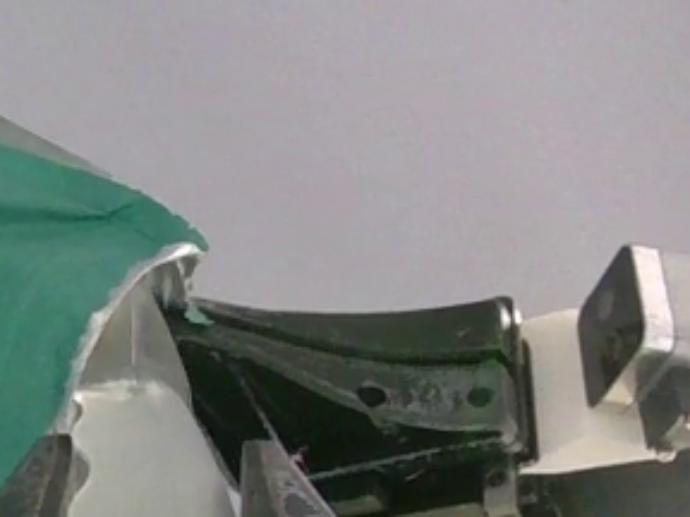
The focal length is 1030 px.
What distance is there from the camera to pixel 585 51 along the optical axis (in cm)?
84.2

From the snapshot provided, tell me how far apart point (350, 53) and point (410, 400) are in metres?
0.509

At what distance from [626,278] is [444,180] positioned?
514 mm

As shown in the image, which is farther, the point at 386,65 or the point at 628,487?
the point at 386,65

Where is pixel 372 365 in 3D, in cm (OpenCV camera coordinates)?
(0.8, 3.5, 33.9)

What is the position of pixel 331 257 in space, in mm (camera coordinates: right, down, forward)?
(-14, 0, 842)

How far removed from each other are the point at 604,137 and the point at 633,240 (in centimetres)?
9.2

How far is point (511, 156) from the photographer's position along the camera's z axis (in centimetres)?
85.2

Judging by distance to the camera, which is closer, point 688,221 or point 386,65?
point 386,65

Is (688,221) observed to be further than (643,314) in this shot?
Yes

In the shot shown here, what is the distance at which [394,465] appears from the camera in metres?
0.343

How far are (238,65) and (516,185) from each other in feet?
0.801

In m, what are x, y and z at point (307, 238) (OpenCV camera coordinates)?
(-0.032, -0.016, 0.832)

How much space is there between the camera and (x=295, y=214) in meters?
0.825

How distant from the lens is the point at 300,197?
0.822 metres

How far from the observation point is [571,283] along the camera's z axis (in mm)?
896

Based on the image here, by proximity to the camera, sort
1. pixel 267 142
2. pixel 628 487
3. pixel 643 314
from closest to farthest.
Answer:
pixel 643 314, pixel 628 487, pixel 267 142

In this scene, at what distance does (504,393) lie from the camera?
329 mm

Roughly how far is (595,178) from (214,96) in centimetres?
31.5

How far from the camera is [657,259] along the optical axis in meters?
0.339

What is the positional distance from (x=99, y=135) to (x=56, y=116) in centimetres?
3.5

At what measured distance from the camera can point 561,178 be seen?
0.867 metres

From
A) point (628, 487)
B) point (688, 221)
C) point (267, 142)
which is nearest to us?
point (628, 487)
